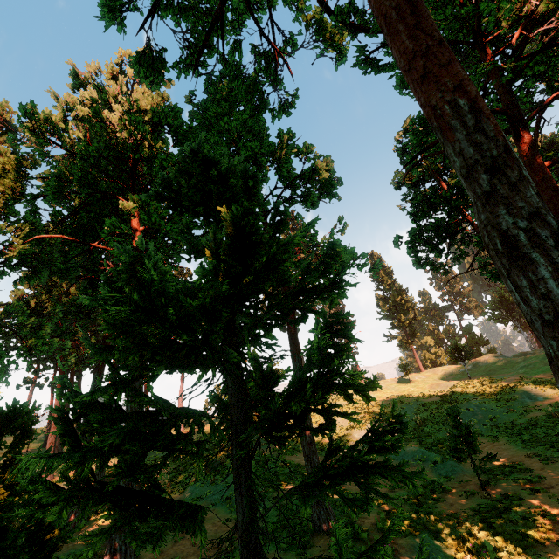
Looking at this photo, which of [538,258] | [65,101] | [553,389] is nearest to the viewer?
[538,258]

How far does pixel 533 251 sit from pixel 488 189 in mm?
966

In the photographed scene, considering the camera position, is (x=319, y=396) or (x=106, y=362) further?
(x=106, y=362)

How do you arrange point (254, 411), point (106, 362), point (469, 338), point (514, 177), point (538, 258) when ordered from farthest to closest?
point (469, 338), point (254, 411), point (106, 362), point (514, 177), point (538, 258)

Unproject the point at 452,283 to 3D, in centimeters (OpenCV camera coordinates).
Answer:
(3978, 90, 6412)

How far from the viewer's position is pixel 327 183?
578 inches

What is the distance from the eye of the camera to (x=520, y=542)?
8.85m

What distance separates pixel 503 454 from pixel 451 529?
344 inches

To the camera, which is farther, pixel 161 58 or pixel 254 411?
pixel 161 58

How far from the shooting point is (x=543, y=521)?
32.4 ft

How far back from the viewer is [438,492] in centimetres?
1332

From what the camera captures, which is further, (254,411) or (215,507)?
(215,507)

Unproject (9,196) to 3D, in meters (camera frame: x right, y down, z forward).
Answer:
(-13.01, -4.01, 13.45)

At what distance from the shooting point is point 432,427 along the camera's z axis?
21969 mm

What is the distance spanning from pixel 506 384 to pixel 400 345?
74.4ft

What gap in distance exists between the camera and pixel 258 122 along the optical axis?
15141 mm

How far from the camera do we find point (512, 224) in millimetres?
3498

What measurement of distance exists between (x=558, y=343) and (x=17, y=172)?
20433 millimetres

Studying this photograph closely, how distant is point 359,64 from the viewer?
944 cm

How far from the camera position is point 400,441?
566 cm

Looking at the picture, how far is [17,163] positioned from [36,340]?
28.5 ft

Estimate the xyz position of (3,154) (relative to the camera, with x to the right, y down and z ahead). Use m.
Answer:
(-14.24, -6.48, 14.45)

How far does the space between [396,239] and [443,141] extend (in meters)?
18.0
